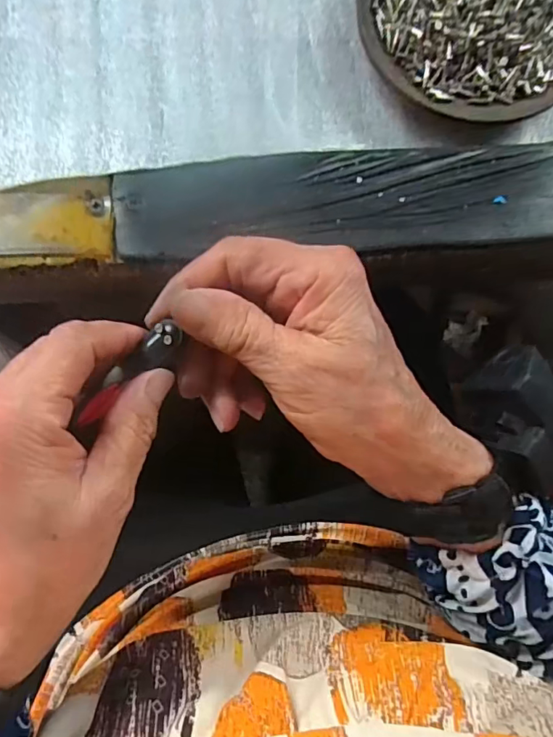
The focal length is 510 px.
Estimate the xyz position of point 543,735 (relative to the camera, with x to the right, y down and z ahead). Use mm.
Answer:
(90, 125, 166)

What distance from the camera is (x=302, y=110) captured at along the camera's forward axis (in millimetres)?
280

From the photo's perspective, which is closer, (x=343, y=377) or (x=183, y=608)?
(x=343, y=377)

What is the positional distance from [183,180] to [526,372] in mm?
177

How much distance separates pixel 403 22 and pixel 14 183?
20.2 cm

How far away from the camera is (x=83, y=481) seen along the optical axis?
17.0cm

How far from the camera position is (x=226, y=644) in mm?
244

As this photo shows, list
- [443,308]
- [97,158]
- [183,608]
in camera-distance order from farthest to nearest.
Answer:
[443,308]
[183,608]
[97,158]

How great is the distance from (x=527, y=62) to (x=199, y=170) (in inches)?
6.42

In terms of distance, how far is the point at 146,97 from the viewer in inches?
10.50

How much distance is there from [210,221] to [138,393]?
0.327 ft

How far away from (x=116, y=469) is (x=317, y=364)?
0.08m

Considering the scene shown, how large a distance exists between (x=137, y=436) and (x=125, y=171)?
13.7cm

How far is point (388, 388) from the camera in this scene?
7.71 inches

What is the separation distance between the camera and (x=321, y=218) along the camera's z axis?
260 mm

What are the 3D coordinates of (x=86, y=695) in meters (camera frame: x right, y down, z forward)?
(-0.095, 0.163, 0.223)

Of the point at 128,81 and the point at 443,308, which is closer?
the point at 128,81

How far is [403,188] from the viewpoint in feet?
0.88

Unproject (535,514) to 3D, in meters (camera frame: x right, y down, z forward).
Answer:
(0.112, 0.065, 0.228)

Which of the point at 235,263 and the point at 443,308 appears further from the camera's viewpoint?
the point at 443,308

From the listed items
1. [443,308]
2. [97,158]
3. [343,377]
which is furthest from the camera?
[443,308]

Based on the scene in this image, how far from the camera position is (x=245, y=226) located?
0.834ft

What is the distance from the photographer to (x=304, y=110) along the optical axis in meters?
0.28
